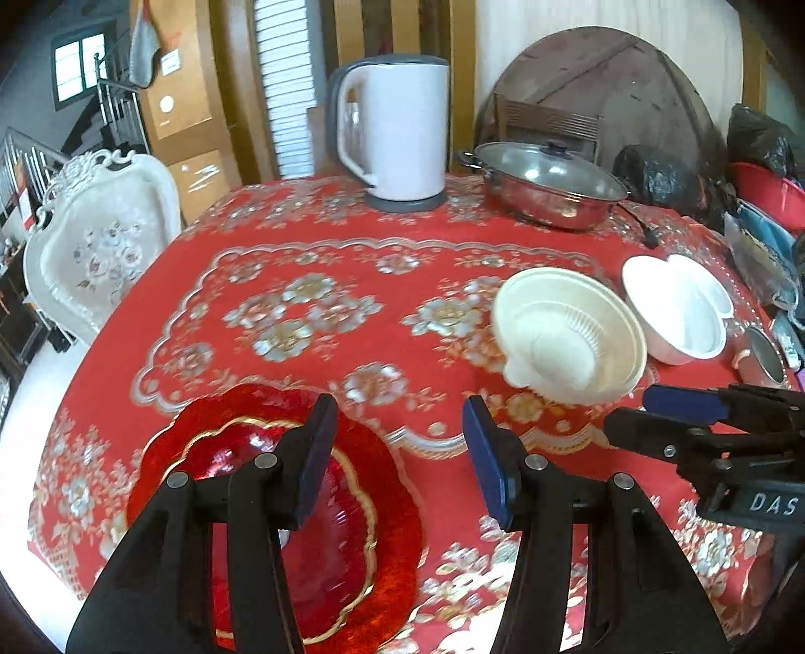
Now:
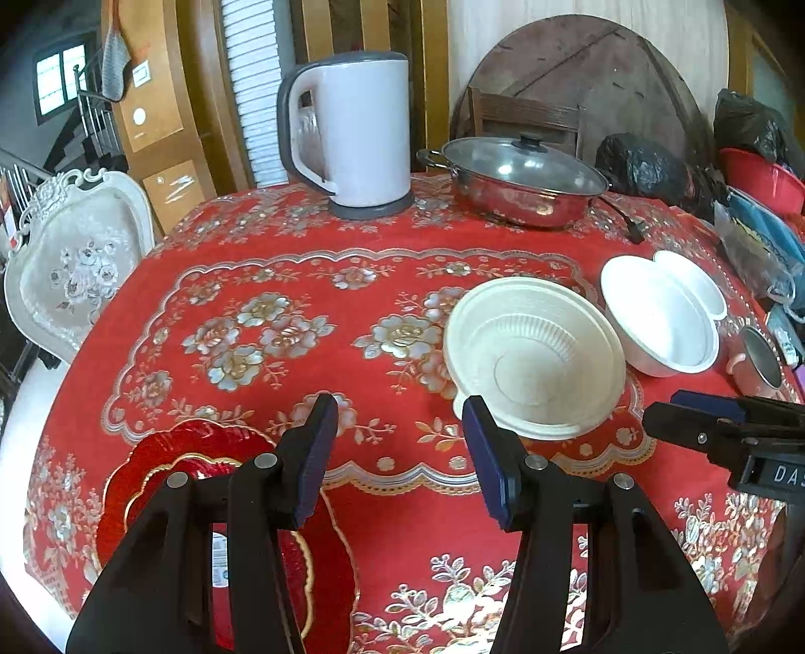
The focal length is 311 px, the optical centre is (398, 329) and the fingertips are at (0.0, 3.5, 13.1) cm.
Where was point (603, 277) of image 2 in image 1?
[623, 275]
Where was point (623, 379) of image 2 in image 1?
[645, 359]
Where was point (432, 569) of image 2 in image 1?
[482, 527]
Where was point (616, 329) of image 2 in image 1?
[638, 319]
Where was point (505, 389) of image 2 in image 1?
[541, 367]
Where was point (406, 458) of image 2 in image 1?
[456, 423]
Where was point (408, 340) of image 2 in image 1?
[452, 321]
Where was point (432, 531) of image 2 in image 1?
[481, 491]
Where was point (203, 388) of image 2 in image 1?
[248, 359]
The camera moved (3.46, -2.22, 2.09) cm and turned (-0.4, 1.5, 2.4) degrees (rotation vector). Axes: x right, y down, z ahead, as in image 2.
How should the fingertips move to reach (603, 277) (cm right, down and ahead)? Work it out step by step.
Match in image 1: (623, 275)
Lens distortion: too large to triangulate
Depth by eye: about 24.4 cm
Right of the camera: about 19.3 cm
Down from the camera: about -4.9 cm
From the fingertips = (right, down, depth) - fingertips = (19.3, -4.9, 24.4) - (0.0, 3.5, 13.1) = (19.3, -8.4, 11.3) cm
If I closed now, would that point be between the fingertips? no
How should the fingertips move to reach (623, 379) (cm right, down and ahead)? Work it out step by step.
Match in image 1: (645, 359)
Lens distortion: too large to triangulate
Depth by eye: about 18.0 cm
Right of the camera: about 16.3 cm
Down from the camera: about 3.6 cm
From the fingertips = (right, down, depth) - fingertips = (16.3, 3.6, 18.0) - (0.0, 3.5, 13.1) = (16.3, 0.1, 4.9) cm
If I closed now, would that point be between the fingertips? no
